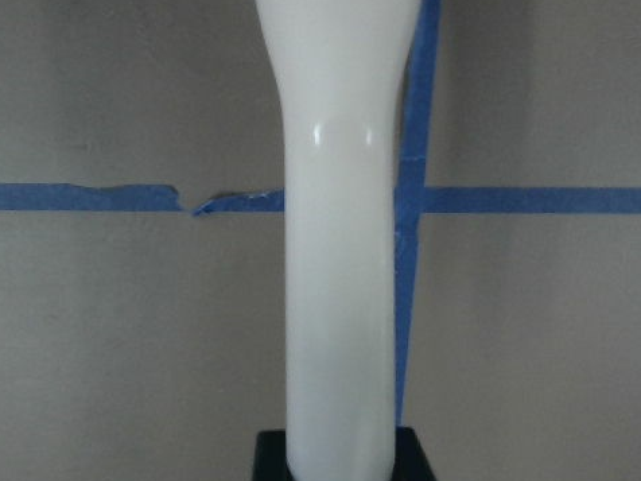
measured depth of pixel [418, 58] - 20.9 centimeters.
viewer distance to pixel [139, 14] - 19.9 centimeters.
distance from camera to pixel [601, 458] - 27.1 centimeters.
